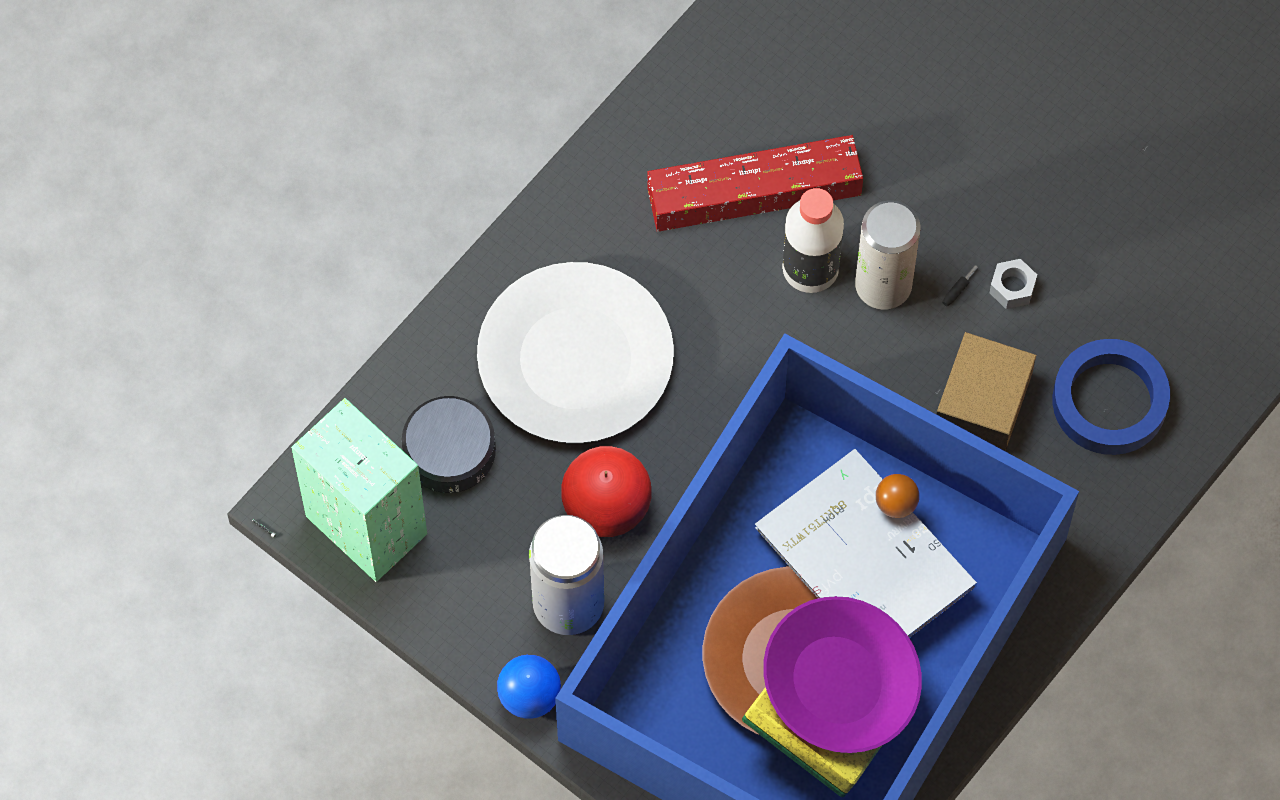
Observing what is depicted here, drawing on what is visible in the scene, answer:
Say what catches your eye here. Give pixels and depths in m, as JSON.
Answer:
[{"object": "nut", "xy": [1013, 271], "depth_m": 3.876}, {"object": "plate", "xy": [842, 674], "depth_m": 3.671}]

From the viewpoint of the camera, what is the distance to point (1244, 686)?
463.4cm

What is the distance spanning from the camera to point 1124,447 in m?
3.804

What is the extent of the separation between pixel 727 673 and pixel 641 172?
51.0cm

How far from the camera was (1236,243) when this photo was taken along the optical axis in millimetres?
3900

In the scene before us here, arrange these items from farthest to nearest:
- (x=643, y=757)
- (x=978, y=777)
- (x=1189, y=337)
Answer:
(x=978, y=777)
(x=1189, y=337)
(x=643, y=757)

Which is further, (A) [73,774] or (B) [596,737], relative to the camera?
(A) [73,774]

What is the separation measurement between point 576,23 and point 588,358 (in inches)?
46.34

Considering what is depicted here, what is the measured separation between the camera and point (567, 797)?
15.044ft

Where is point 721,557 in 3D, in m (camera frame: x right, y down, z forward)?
(0.074, 0.143, 3.777)

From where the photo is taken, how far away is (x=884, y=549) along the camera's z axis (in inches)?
147.53

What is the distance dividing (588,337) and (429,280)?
3.246 ft

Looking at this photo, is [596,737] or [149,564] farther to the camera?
[149,564]

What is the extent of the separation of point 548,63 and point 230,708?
2.873 feet

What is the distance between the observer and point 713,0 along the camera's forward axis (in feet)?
13.120

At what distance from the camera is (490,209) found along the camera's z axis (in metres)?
4.860

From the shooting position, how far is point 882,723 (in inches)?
143.82

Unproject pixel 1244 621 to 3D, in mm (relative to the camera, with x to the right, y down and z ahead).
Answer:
(678, 248, 4664)
